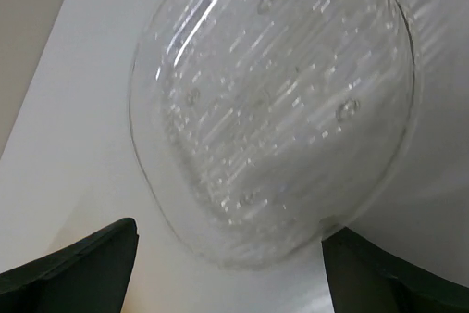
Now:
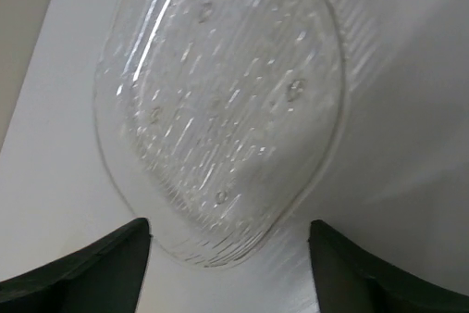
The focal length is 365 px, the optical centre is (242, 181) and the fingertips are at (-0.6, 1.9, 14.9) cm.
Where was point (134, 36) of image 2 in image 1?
[186, 11]
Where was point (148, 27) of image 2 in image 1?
[202, 5]
